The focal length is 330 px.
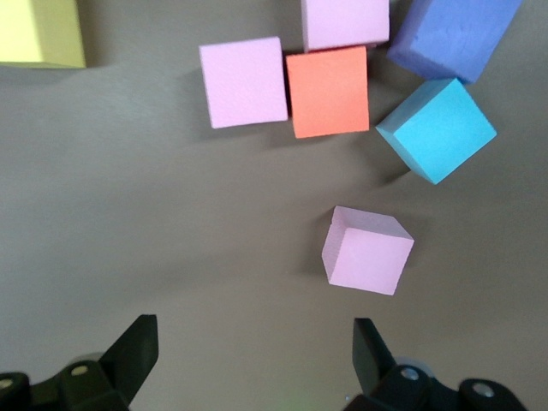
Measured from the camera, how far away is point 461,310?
384 mm

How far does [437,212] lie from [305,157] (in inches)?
5.95

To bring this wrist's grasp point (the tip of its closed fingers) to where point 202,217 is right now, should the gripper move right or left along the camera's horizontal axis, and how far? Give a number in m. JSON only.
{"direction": "left", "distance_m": 0.069}

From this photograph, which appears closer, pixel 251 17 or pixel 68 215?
pixel 251 17

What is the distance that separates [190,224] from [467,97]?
28.2 centimetres

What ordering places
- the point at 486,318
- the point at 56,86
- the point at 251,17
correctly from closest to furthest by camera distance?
the point at 251,17 → the point at 56,86 → the point at 486,318

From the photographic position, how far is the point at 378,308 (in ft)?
1.27

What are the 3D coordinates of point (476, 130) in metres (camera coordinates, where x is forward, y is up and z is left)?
(0.262, 0.063, -0.159)

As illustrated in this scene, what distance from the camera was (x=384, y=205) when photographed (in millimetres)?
346

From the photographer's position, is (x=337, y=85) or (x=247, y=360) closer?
(x=337, y=85)

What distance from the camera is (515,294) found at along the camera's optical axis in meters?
0.38

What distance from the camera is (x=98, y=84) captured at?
0.31 m

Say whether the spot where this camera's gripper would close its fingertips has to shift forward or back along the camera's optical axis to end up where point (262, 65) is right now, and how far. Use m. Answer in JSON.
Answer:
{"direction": "forward", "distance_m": 0.082}

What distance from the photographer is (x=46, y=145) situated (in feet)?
1.10

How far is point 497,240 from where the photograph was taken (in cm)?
35.4

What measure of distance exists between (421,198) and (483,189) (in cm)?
6.2

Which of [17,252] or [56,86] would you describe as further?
[17,252]

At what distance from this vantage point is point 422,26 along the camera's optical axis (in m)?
0.24

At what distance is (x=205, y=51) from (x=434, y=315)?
14.48 inches

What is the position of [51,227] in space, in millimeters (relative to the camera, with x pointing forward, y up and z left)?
(364, -20, 249)

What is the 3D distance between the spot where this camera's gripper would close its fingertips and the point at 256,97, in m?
0.17

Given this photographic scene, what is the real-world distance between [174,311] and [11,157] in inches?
9.35

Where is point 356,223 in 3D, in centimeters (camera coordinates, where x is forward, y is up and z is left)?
(30.9, -1.3, -7.4)

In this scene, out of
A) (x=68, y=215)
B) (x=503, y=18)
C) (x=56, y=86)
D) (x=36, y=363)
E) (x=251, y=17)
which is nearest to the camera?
(x=503, y=18)

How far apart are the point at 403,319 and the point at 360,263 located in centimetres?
14.1

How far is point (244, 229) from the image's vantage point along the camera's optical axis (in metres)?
0.36

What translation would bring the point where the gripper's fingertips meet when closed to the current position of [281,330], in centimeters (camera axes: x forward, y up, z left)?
(23.6, -8.5, -1.6)
